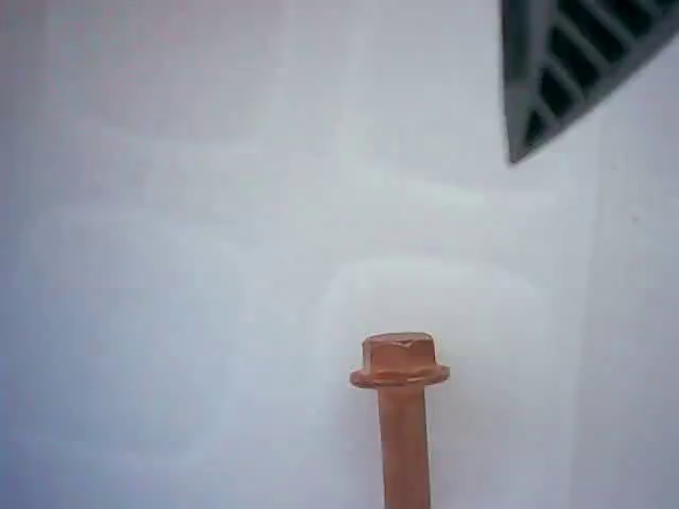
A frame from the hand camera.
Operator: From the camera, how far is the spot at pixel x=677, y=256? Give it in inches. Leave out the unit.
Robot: 8.6
